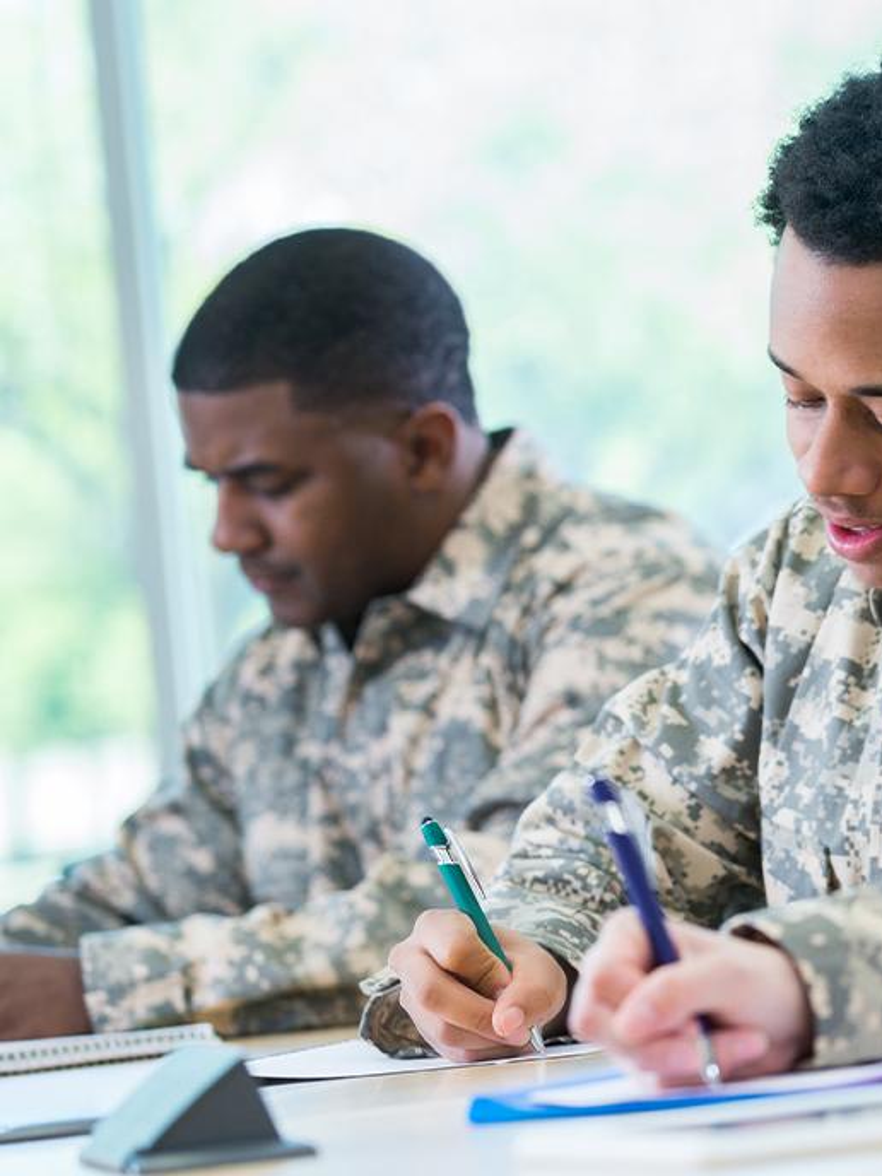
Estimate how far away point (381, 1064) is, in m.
2.332
